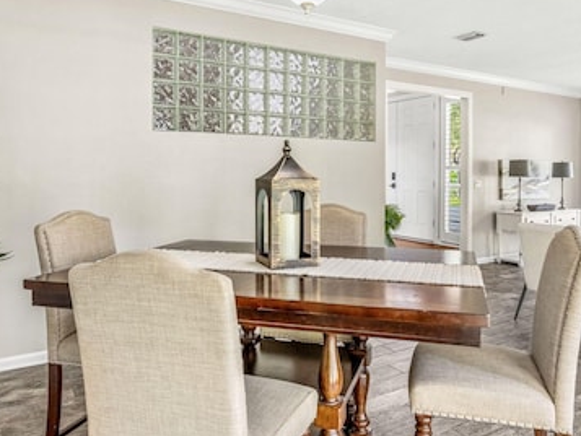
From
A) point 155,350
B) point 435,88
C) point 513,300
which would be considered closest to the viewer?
point 155,350

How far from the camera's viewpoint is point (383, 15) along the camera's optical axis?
396 cm

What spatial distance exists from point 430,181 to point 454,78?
194 centimetres

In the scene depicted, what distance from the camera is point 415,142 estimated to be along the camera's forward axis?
7794mm

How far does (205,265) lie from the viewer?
1962 millimetres

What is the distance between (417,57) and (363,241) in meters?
3.56

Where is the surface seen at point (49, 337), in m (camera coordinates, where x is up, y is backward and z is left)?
(-0.47, -2.06, 0.94)

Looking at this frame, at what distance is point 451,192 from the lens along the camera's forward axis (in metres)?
7.30

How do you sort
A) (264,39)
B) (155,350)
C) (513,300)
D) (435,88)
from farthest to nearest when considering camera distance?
(435,88) → (513,300) → (264,39) → (155,350)

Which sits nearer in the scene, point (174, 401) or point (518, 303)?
point (174, 401)

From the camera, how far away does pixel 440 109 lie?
23.9ft

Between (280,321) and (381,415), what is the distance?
1356mm

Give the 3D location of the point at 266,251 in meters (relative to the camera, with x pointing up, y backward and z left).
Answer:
(-0.13, -1.94, 0.09)

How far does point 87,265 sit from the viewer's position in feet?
4.14

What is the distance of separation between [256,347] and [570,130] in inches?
274

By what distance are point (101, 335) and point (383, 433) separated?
5.11ft

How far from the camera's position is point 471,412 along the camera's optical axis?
5.07 ft

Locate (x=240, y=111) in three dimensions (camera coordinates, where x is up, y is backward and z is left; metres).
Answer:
(0.82, -3.78, 0.37)

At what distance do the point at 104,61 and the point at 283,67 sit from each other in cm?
135

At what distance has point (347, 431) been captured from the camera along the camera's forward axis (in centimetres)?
218

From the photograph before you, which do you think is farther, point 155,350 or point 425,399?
point 425,399

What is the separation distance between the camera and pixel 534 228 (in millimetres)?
3458

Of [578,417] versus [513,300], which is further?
[513,300]
